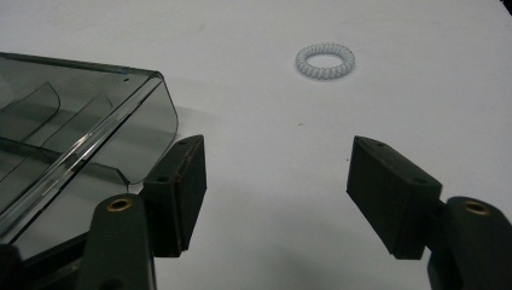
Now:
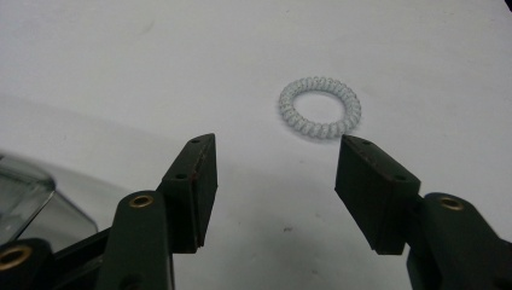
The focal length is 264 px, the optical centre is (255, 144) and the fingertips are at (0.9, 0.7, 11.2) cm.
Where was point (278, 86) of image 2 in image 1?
[295, 52]
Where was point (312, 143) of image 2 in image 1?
[320, 82]
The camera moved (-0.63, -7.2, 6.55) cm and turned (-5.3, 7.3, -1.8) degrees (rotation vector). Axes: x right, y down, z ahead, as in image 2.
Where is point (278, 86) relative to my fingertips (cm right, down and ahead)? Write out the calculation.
Match in image 1: (295, 52)
Lens distortion: small
Corrected for the turn = (295, 52) rotated by (5.3, -7.3, 1.8) degrees = (265, 26)
Parallax in y = 26 - 86 = -60 px
Pixels from centre = 26 - 144 = -118 px
Depth = (focal length · move down - pixels from centre · move ahead) / parallax = (264 · (-7.2) - (-118) · 6.55) / (-60) = (-1900.8 - (-772.9)) / (-60) = -1127.9 / (-60) = 18.8 cm
Right of the camera = (x - centre x) · depth / focal length = (278 - 255) · 18.8 / 264 = 1.6 cm
Down from the camera = (y - centre y) · depth / focal length = (86 - 144) · 18.8 / 264 = -4.1 cm
Offset = (right, down, depth) - fingertips = (1.6, -4.1, 18.8) - (0.9, 0.7, 11.2) = (0.7, -4.8, 7.6) cm
Between the fingers? no
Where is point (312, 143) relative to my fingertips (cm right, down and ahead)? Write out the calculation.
Match in image 1: (320, 82)
Lens distortion: small
Corrected for the turn = (320, 82) rotated by (5.3, -7.3, 1.8) degrees = (289, 59)
Parallax in y = 59 - 143 = -84 px
Pixels from centre = 59 - 144 = -85 px
Depth = (focal length · move down - pixels from centre · move ahead) / parallax = (264 · (-7.2) - (-85) · 6.55) / (-84) = (-1900.8 - (-556.75)) / (-84) = -1344.05 / (-84) = 16.0 cm
Right of the camera = (x - centre x) · depth / focal length = (312 - 255) · 16.0 / 264 = 3.5 cm
Down from the camera = (y - centre y) · depth / focal length = (143 - 144) · 16.0 / 264 = -0.1 cm
Offset = (right, down, depth) - fingertips = (3.5, -0.1, 16.0) - (0.9, 0.7, 11.2) = (2.6, -0.8, 4.8) cm
Between the fingers? no
